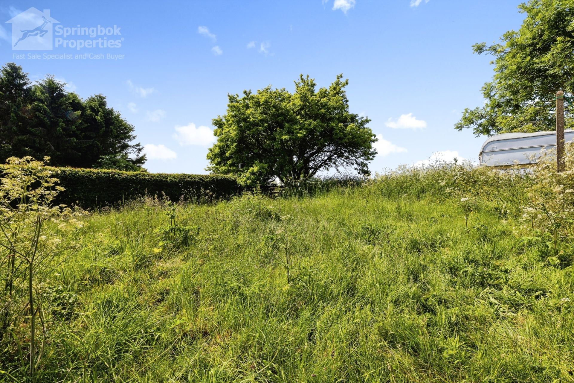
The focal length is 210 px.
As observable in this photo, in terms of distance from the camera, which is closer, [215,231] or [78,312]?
[78,312]

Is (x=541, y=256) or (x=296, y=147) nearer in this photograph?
(x=541, y=256)

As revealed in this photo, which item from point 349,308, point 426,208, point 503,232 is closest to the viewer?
point 349,308

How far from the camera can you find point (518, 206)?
4.14 m

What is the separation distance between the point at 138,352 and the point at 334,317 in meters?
1.63

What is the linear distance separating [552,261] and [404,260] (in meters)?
1.61

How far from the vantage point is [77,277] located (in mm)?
2357

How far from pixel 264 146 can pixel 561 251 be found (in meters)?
10.8

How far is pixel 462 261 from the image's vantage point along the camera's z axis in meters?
2.76

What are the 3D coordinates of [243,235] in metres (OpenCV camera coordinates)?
(-0.78, 0.79, 3.81)

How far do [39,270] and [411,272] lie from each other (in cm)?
373

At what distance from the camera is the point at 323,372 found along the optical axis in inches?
59.7

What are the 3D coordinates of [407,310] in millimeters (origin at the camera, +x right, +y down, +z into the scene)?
(1163, 1148, 2074)

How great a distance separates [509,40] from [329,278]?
67.5 ft

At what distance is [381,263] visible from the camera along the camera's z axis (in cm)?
287

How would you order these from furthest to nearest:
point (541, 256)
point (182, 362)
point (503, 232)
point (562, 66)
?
1. point (562, 66)
2. point (503, 232)
3. point (541, 256)
4. point (182, 362)

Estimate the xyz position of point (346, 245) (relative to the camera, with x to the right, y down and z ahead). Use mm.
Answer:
(939, 850, 3363)

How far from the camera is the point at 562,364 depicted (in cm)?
146

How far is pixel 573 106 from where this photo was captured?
1145 cm

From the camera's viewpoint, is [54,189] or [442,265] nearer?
[442,265]

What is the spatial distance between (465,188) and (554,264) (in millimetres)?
3461

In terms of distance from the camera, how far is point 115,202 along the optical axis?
24.0 feet

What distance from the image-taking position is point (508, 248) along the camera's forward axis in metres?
3.00
